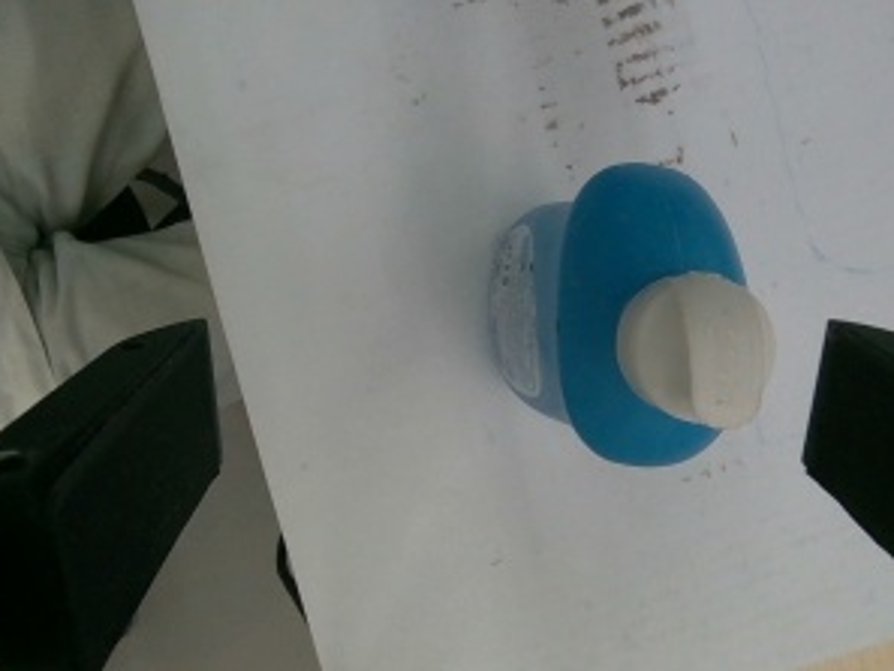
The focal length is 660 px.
Does the white cap at 696,335 measure less than 44mm from side to side? True or false?
true
camera to the bottle at 630,320 distance pls
Measure in mm.
Looks like 147mm.
